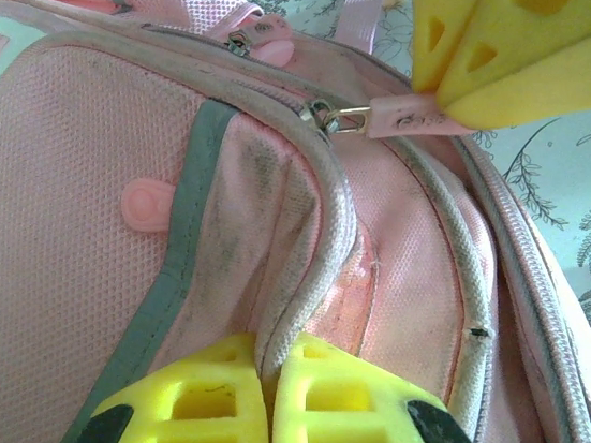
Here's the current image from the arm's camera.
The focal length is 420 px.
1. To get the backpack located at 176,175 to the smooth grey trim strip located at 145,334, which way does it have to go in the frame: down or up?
Down
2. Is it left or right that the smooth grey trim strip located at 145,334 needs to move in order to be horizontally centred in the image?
Right
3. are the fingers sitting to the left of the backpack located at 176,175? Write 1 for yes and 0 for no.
0
